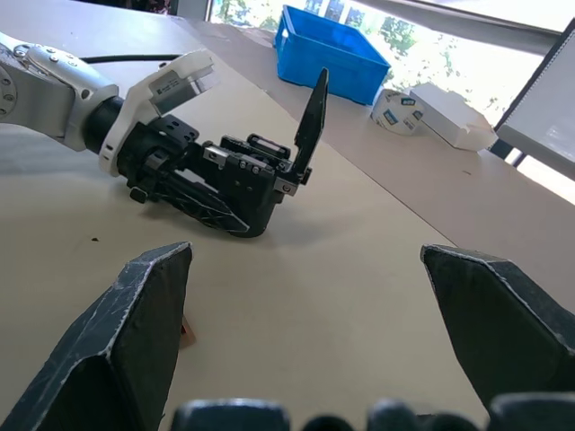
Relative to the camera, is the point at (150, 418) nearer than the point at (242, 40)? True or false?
true

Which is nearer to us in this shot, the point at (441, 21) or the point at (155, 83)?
the point at (155, 83)

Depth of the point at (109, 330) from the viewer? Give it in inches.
2.4 inches

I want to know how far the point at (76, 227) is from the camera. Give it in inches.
9.6 inches

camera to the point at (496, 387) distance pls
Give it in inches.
2.9 inches

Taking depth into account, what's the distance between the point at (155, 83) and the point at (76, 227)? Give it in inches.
4.5 inches

